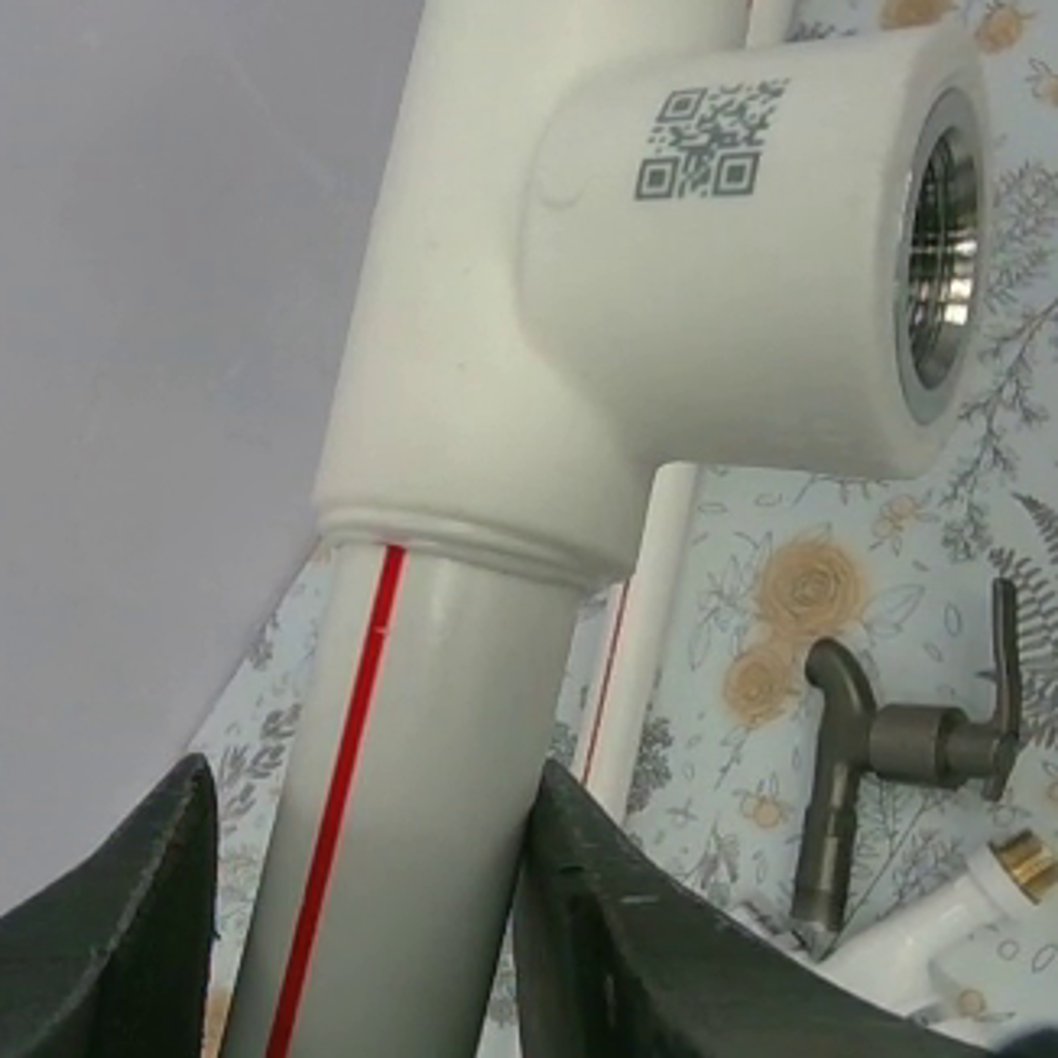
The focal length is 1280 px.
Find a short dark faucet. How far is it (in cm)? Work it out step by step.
Location: (913, 744)
Edge pixels: (817, 751), (1015, 762)
Size in the image = sqrt((1015 - 817)^2 + (762 - 751)^2) = 198 px
Real size ≈ 6.7 cm
Depth = focal length * real size / size in the image = 1280 * 6.7 / 198 = 43.3 cm
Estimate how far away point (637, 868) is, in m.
0.113
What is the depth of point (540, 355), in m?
0.120
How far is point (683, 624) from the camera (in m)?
0.533
